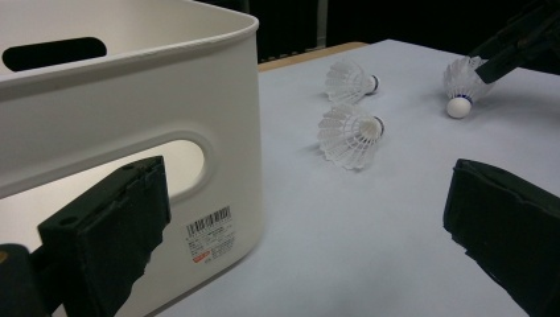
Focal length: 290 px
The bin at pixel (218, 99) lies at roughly 12.0 cm from the camera.
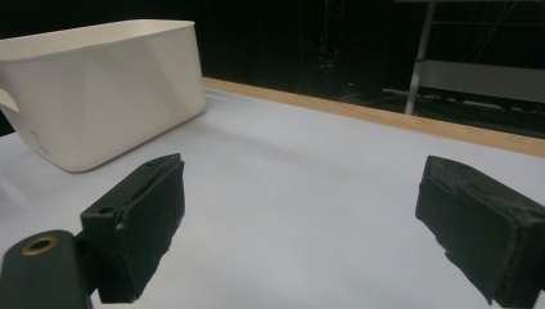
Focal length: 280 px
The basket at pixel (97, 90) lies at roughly 33.0 cm from the camera.
